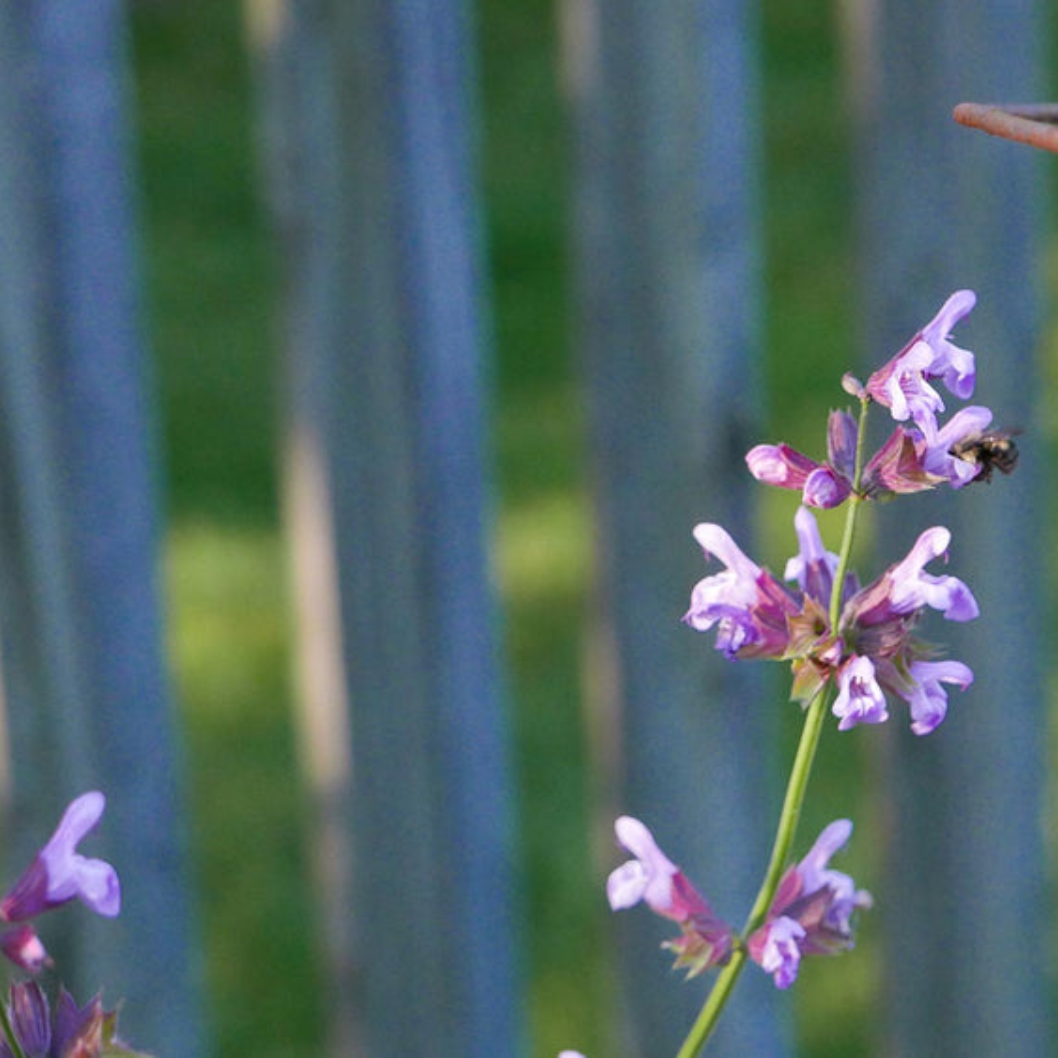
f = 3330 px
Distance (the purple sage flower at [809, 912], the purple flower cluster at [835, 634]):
6 centimetres.
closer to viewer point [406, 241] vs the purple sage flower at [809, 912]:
The purple sage flower at [809, 912].
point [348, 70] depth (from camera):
98 centimetres.
